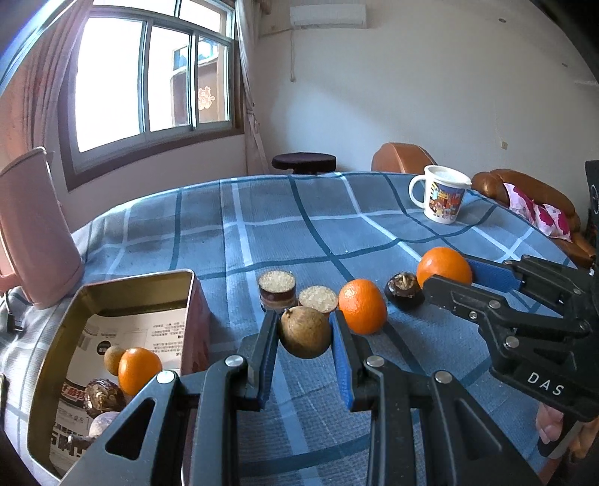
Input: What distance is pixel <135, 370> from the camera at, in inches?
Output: Its depth is about 4.6in.
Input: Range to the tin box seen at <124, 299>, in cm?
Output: Approximately 18.6cm.
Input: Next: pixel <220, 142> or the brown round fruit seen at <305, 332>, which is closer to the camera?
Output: That would be the brown round fruit seen at <305, 332>.
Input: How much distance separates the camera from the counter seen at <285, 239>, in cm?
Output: I'd say 31.8cm.
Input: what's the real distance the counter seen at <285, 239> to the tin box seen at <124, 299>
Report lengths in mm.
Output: About 221mm apart.
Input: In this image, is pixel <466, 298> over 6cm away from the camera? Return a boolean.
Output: True
